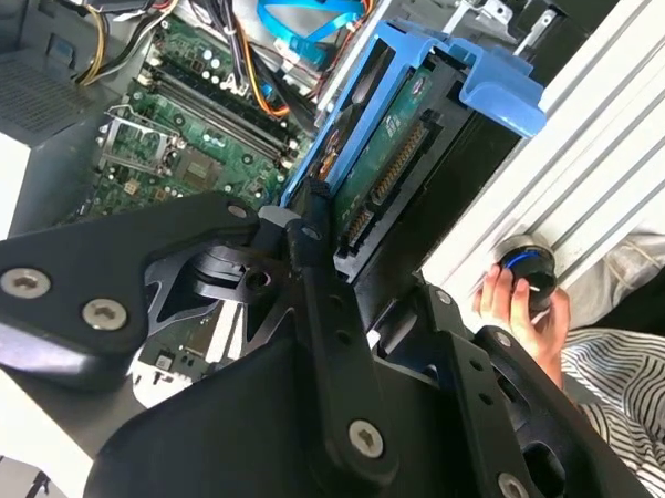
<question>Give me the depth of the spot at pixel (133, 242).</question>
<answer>Around 8.3 centimeters.</answer>
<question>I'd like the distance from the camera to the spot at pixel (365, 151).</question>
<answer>Around 13.9 centimeters.</answer>
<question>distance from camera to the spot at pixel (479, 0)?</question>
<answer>Around 24.8 centimeters.</answer>
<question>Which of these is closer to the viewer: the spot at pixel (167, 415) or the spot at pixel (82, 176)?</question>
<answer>The spot at pixel (167, 415).</answer>
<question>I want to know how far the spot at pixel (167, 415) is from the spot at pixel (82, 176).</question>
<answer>Around 44.5 centimeters.</answer>
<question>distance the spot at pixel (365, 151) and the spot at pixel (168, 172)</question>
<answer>Around 36.2 centimeters.</answer>
